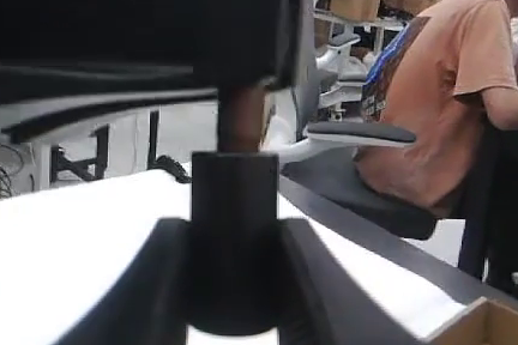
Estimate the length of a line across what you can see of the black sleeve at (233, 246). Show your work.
Real size ≈ 3.4 cm
Edges: (230, 336), (238, 154)
Apparent size = √((238 − 230)² + (336 − 154)²) = 182 px
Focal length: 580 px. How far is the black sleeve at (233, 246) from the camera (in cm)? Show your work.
Distance from the camera = focal length × real size ÷ apparent size = 580 × 3.4 ÷ 182 = 10.8 cm
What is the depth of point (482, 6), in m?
1.44
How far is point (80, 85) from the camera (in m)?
0.11
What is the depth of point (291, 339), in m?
0.10
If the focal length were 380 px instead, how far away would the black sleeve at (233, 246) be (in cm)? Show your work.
Distance from the camera = focal length × real size ÷ apparent size = 380 × 3.4 ÷ 182 = 7.1 cm
